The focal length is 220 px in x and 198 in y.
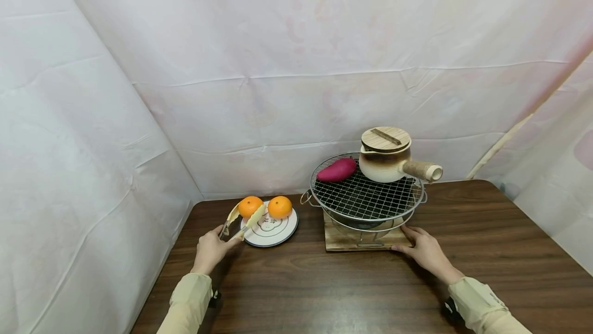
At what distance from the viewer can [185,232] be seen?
678 mm

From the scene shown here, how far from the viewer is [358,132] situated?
56.4 centimetres

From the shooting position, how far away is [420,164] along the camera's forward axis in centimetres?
42.1

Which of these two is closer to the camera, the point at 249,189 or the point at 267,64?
the point at 267,64

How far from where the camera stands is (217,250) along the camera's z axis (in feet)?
1.620

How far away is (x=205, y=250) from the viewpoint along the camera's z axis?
0.489m

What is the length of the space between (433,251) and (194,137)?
24.94 inches

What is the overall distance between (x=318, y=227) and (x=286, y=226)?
94mm

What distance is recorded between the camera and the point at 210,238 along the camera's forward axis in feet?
1.679

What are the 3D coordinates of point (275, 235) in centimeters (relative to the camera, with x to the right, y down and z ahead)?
(-6.4, 21.6, 60.7)

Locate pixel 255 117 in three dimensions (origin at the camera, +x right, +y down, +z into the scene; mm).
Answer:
(-103, -133, 527)

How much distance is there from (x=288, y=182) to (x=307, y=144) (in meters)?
0.174

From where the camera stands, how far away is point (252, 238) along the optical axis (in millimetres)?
611

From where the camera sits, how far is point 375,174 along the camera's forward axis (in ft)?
1.625

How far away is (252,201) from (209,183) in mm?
183

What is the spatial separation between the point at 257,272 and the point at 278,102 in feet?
1.526

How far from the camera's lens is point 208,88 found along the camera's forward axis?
472 mm

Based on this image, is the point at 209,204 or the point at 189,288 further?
the point at 209,204

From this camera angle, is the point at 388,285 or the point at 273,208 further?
the point at 273,208

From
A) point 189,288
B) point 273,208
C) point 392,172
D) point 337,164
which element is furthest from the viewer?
point 273,208

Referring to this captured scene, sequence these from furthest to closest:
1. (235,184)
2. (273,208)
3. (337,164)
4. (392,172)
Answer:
(235,184)
(273,208)
(337,164)
(392,172)

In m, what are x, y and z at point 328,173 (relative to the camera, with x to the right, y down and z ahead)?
(0.071, 0.019, 0.500)

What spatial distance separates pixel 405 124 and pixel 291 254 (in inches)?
18.58
